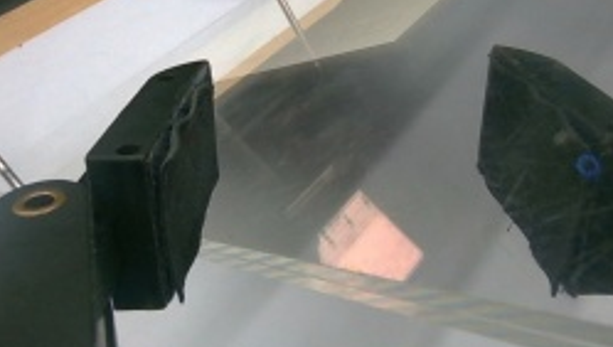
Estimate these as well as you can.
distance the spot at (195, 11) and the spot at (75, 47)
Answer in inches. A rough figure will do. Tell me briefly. The distance from the spot at (195, 11) to the spot at (75, 47) is 3 in.
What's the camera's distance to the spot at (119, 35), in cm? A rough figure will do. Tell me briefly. The distance between the lens and the spot at (119, 35) is 38 cm.
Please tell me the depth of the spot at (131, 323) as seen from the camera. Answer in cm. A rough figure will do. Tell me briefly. The camera is separated from the spot at (131, 323) by 22 cm.
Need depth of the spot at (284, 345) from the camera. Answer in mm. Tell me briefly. Seen from the camera, the spot at (284, 345) lies at a depth of 210 mm.
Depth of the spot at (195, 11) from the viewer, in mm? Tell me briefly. The camera is separated from the spot at (195, 11) by 388 mm.
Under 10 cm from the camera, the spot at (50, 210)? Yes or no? yes
